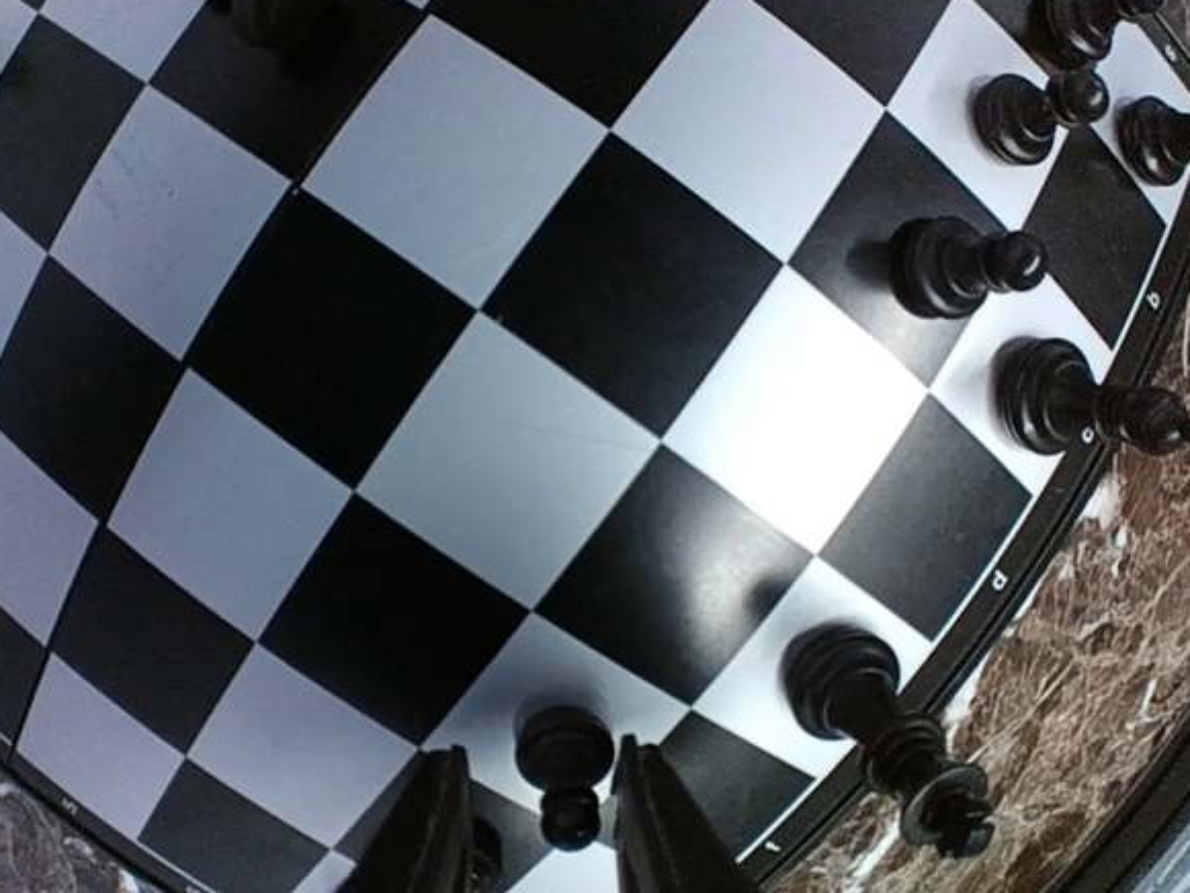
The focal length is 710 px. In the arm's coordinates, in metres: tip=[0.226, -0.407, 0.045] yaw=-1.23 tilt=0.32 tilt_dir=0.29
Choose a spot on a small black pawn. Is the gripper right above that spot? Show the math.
Small black pawn: pixel (566, 754)
Going straight down, the gripper lands at: (543, 776)
Gap right in the picture: about 0.004 m
Gap up in the picture: about 0.000 m
Picture right, in the arm's axes = (cos(yaw), sin(yaw)) = (cos(-1.23), sin(-1.23)) = (0.334, -0.942)
Picture up, in the arm's axes = (-sin(yaw), cos(yaw)) = (0.942, 0.334)
Move = gap right * picture right + gap up * picture up = 0.004 * (0.334, -0.942) + 0.000 * (0.942, 0.334) = (0.001, -0.004) m
Goal = tip + move = (0.226, -0.407) + (0.001, -0.004) = (0.227, -0.411) m
Length of the move = sqrt(0.001^2 + (-0.004)^2) = 0.004 m
Lined up (within 0.02 m)? 0.004 < 0.02, so yes
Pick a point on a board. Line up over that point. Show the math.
Board: pixel (443, 371)
Going straight down, the gripper lands at: (543, 776)
Gap right in the picture: about -0.012 m
Gap up in the picture: about 0.058 m
Picture right, in the arm's axes = (cos(yaw), sin(yaw)) = (cos(-1.23), sin(-1.23)) = (0.334, -0.942)
Picture up, in the arm's axes = (-sin(yaw), cos(yaw)) = (0.942, 0.334)
Move = gap right * picture right + gap up * picture up = -0.012 * (0.334, -0.942) + 0.058 * (0.942, 0.334) = (0.051, 0.031) m
Goal = tip + move = (0.226, -0.407) + (0.051, 0.031) = (0.277, -0.376) m
Length of the move = sqrt(0.051^2 + 0.031^2) = 0.060 m
Lined up already (within 0.02 m)? 0.060 >= 0.02, so no
